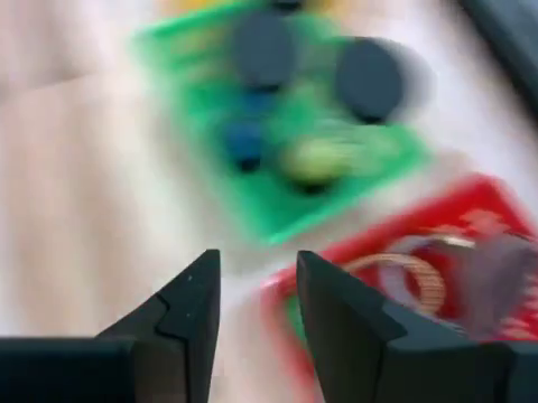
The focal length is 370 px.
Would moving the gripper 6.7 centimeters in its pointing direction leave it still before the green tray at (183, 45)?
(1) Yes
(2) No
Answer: 1
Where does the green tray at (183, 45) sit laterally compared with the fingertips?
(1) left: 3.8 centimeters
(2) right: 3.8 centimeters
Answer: 1
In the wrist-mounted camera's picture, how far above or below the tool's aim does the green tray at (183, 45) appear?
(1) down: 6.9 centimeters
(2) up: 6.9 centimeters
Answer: 2
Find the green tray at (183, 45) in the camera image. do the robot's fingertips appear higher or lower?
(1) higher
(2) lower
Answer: 2
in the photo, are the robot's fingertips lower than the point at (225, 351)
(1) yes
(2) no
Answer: 2
